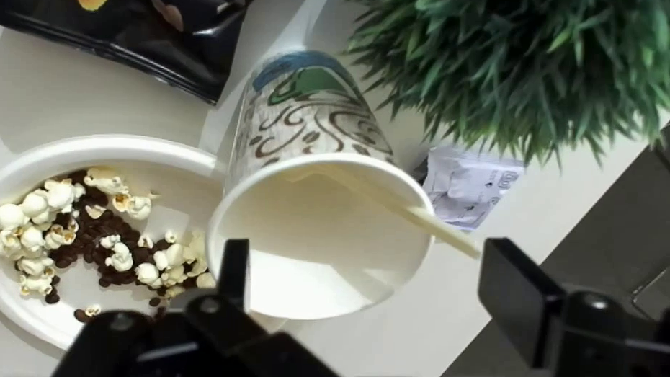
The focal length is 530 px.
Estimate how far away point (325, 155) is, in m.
0.18
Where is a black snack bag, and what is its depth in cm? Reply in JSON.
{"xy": [141, 1], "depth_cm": 22.8}
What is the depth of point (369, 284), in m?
0.23
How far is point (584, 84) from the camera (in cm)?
14.8
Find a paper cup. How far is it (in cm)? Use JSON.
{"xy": [336, 249], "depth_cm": 23.8}
